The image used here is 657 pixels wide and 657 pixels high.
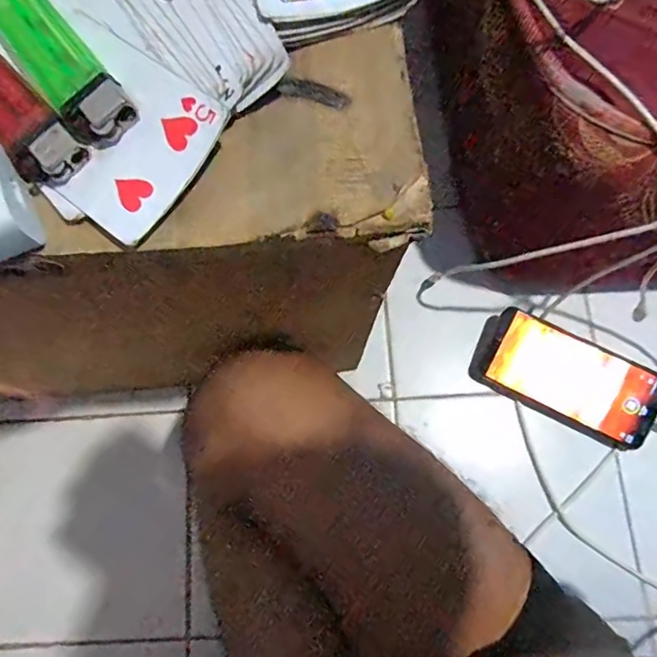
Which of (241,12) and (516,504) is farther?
(516,504)

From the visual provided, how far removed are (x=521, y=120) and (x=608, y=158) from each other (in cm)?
6.3

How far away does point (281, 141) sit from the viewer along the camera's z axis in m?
0.202

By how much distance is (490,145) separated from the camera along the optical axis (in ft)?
1.275

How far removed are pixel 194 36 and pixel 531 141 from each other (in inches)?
10.33

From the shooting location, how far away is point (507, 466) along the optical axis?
61.1cm

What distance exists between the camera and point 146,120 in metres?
0.191

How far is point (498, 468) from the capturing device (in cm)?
61.0

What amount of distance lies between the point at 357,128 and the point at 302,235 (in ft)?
0.158

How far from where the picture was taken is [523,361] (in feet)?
1.657

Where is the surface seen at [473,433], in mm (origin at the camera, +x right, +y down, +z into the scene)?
(169, 122, 618)

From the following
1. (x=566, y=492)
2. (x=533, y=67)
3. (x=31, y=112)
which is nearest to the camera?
(x=31, y=112)

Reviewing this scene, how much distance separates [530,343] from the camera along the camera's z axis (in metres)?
0.504

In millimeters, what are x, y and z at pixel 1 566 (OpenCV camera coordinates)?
(-310, 225, 481)

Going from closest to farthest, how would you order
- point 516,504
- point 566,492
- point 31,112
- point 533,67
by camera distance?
1. point 31,112
2. point 533,67
3. point 566,492
4. point 516,504

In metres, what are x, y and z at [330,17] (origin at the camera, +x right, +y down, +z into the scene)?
(0.001, -0.124, 0.205)

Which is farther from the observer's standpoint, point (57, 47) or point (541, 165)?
point (541, 165)

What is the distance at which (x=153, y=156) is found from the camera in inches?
7.48

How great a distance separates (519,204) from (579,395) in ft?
0.684

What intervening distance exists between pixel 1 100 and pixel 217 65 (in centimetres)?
8.2

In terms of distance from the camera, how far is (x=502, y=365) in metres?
0.506

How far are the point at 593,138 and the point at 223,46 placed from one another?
10.55 inches

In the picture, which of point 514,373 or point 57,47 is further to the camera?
point 514,373
